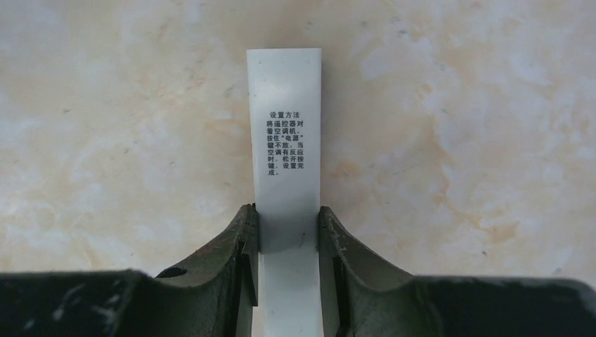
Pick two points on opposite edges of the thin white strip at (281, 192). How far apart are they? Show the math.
True size ~ 2.8 cm
Opposite edges: (255, 192), (319, 192)
Size in the image = 319 - 255 = 64 px
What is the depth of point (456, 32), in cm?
14.9
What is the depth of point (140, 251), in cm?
16.6
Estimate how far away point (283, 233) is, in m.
0.140
